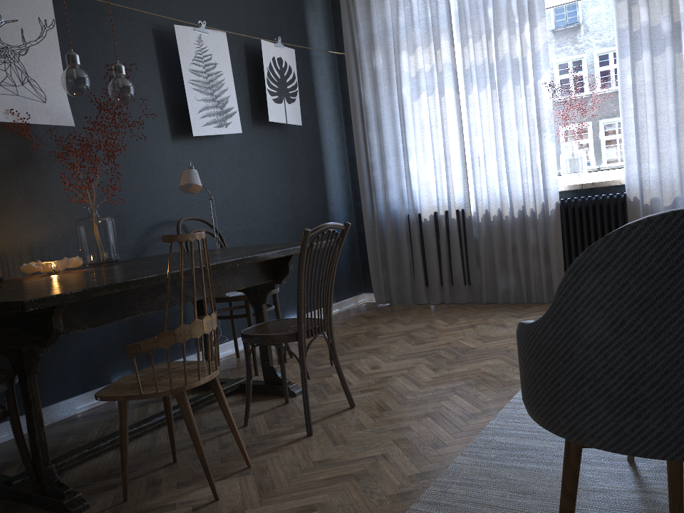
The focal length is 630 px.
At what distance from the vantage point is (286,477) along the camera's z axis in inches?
82.5

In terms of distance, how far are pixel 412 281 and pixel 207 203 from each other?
76.6 inches

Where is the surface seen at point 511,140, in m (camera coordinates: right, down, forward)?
(1.23, -0.84, 4.61)

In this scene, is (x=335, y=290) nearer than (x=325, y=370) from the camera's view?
No

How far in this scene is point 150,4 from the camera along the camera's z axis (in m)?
3.75

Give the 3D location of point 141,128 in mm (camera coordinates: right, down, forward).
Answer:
(-1154, -735, 3636)

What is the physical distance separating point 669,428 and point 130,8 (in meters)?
3.37

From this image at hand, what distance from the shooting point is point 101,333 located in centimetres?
332

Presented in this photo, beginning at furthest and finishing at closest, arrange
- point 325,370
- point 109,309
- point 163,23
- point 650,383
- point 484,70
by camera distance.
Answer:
point 484,70 > point 163,23 > point 325,370 > point 109,309 > point 650,383

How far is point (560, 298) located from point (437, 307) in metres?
3.77

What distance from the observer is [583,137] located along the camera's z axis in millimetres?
4740

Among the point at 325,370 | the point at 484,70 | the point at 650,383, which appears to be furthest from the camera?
the point at 484,70

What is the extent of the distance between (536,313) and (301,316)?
2372mm

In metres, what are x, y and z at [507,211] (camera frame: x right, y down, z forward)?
(1.22, -0.33, 4.68)

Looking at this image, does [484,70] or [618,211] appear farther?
[484,70]

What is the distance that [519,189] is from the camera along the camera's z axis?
4.65m

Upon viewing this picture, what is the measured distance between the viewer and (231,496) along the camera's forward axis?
1.99 metres

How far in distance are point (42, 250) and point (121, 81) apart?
956 mm

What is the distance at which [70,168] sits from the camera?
3.05 metres

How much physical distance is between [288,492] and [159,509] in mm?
410

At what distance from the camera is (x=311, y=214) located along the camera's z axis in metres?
5.05

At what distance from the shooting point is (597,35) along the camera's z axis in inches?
181

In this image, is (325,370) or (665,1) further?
(665,1)
